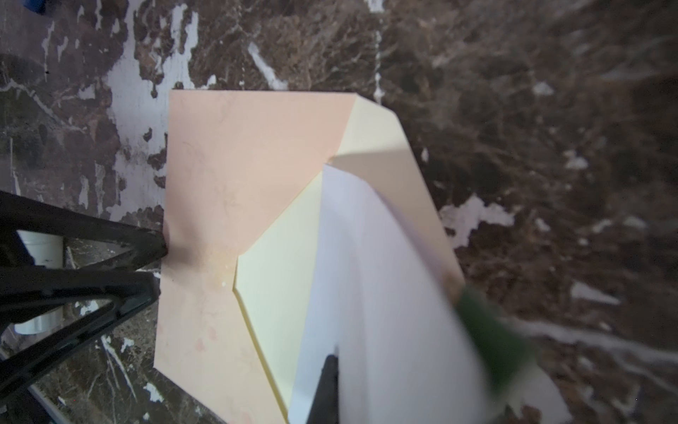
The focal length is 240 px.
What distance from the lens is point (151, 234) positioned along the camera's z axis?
0.133 metres

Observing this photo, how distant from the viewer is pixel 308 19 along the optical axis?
0.095 m

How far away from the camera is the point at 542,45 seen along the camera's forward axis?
0.067m

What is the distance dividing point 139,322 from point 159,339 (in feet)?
0.077

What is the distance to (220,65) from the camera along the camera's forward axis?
116mm

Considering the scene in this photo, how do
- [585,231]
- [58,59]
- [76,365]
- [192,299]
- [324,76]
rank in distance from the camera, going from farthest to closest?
1. [76,365]
2. [58,59]
3. [192,299]
4. [324,76]
5. [585,231]

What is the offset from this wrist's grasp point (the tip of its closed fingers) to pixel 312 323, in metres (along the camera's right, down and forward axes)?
(-0.009, -0.006, 0.007)

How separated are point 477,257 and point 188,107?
148 millimetres

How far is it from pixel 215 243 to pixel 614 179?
0.151 m

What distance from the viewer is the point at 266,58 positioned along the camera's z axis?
0.104 m

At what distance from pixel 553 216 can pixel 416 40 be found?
0.066m

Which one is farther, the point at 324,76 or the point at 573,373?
the point at 324,76

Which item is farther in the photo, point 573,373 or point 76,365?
point 76,365

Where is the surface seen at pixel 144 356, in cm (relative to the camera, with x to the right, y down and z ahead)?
(-13.1, 9.1, 16.1)

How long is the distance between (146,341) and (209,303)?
0.243ft

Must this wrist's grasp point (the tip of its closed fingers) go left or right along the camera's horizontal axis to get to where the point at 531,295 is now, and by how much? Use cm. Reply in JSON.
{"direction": "right", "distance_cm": 6.0}

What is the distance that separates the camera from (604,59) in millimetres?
62

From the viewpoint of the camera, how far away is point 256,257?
0.112m

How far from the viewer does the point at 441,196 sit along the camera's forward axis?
80mm

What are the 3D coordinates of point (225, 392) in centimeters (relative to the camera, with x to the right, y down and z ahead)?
(-6.1, 9.2, 12.9)

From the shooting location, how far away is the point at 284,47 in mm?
101

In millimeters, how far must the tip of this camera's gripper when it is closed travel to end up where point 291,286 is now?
30

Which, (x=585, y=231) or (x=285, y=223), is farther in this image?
(x=285, y=223)

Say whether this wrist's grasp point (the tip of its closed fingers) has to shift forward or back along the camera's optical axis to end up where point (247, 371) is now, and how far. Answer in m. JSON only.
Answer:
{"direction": "forward", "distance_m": 0.027}

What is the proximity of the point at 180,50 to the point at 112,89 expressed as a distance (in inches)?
2.73

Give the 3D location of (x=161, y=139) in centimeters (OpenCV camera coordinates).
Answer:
(-10.2, -4.0, 13.8)

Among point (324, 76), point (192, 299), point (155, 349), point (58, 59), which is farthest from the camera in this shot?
point (58, 59)
